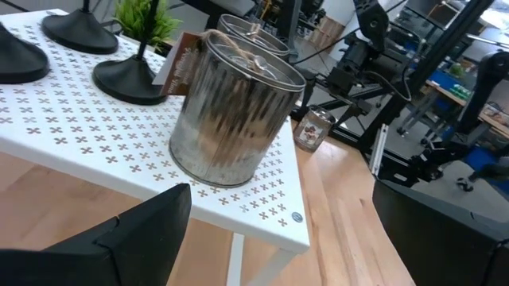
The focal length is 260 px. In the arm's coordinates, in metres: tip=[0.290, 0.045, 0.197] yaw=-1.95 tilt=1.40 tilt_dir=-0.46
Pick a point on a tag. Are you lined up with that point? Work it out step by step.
Tag: pixel (176, 75)
Where the gripper would land, going straight down: (223, 277)
Gap right in the image: about -0.070 m
Gap up in the image: about 0.103 m
Image right, in the arm's axes = (cos(yaw), sin(yaw)) = (cos(-1.95), sin(-1.95)) = (-0.370, -0.929)
Image up, in the arm's axes = (-sin(yaw), cos(yaw)) = (0.929, -0.370)
Move = gap right * image right + gap up * image up = -0.070 * (-0.370, -0.929) + 0.103 * (0.929, -0.370) = (0.122, 0.027) m
Goal = tip + move = (0.290, 0.045) + (0.122, 0.027) = (0.412, 0.072) m
Distance to move = sqrt(0.122^2 + 0.027^2) = 0.125 m
Lined up (within 0.02 m)? 0.125 >= 0.02, so no
